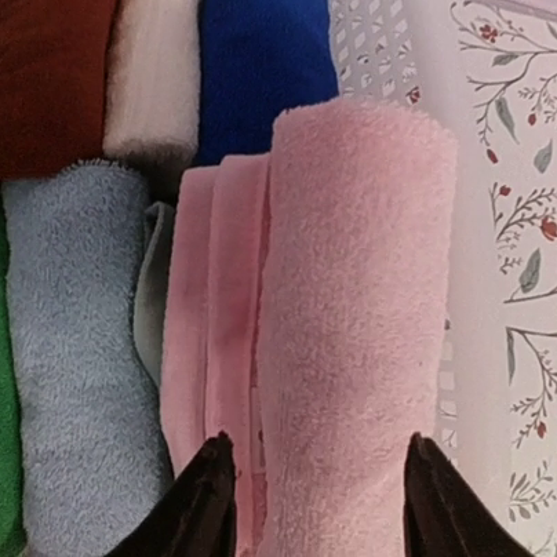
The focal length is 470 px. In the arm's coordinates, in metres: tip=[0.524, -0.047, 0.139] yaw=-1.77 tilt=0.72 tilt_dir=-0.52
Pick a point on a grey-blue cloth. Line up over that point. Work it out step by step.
Grey-blue cloth: pixel (94, 452)
Going straight down, the gripper lands at: (305, 442)
Error right in the image ~ -0.063 m
Error up in the image ~ -0.019 m
Image right, in the arm's axes = (cos(yaw), sin(yaw)) = (cos(-1.77), sin(-1.77)) = (-0.198, -0.980)
Image up, in the arm's axes = (-sin(yaw), cos(yaw)) = (0.980, -0.198)
Move = error right * image right + error up * image up = -0.063 * (-0.198, -0.980) + (-0.019) * (0.980, -0.198) = (-0.006, 0.066) m
Goal = tip + move = (0.524, -0.047) + (-0.006, 0.066) = (0.518, 0.019) m
Distance to move = sqrt((-0.006)**2 + 0.066**2) = 0.066 m
Lined up before moving (within 0.02 m)? 0.066 >= 0.02, so no
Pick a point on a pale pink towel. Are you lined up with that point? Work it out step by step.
Pale pink towel: pixel (182, 367)
Going straight down, the gripper lands at: (305, 442)
Error right in the image ~ -0.031 m
Error up in the image ~ 0.015 m
Image right, in the arm's axes = (cos(yaw), sin(yaw)) = (cos(-1.77), sin(-1.77)) = (-0.198, -0.980)
Image up, in the arm's axes = (-sin(yaw), cos(yaw)) = (0.980, -0.198)
Move = error right * image right + error up * image up = -0.031 * (-0.198, -0.980) + 0.015 * (0.980, -0.198) = (0.021, 0.027) m
Goal = tip + move = (0.524, -0.047) + (0.021, 0.027) = (0.545, -0.020) m
Distance to move = sqrt(0.021**2 + 0.027**2) = 0.034 m
Lined up (within 0.02 m)? 0.034 >= 0.02, so no
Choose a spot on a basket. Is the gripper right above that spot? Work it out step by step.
Basket: pixel (395, 43)
Going straight down, the gripper lands at: (305, 442)
Error right in the image ~ 0.043 m
Error up in the image ~ 0.137 m
Image right, in the arm's axes = (cos(yaw), sin(yaw)) = (cos(-1.77), sin(-1.77)) = (-0.198, -0.980)
Image up, in the arm's axes = (-sin(yaw), cos(yaw)) = (0.980, -0.198)
Move = error right * image right + error up * image up = 0.043 * (-0.198, -0.980) + 0.137 * (0.980, -0.198) = (0.126, -0.069) m
Goal = tip + move = (0.524, -0.047) + (0.126, -0.069) = (0.650, -0.116) m
Distance to move = sqrt(0.126**2 + (-0.069)**2) = 0.144 m
Lined up (within 0.02 m)? 0.144 >= 0.02, so no
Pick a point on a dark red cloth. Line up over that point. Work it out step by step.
Dark red cloth: pixel (36, 122)
Going straight down, the gripper lands at: (305, 442)
Error right in the image ~ -0.089 m
Error up in the image ~ 0.096 m
Image right, in the arm's axes = (cos(yaw), sin(yaw)) = (cos(-1.77), sin(-1.77)) = (-0.198, -0.980)
Image up, in the arm's axes = (-sin(yaw), cos(yaw)) = (0.980, -0.198)
Move = error right * image right + error up * image up = -0.089 * (-0.198, -0.980) + 0.096 * (0.980, -0.198) = (0.112, 0.068) m
Goal = tip + move = (0.524, -0.047) + (0.112, 0.068) = (0.636, 0.021) m
Distance to move = sqrt(0.112**2 + 0.068**2) = 0.131 m
Lined up before moving (within 0.02 m)? 0.131 >= 0.02, so no
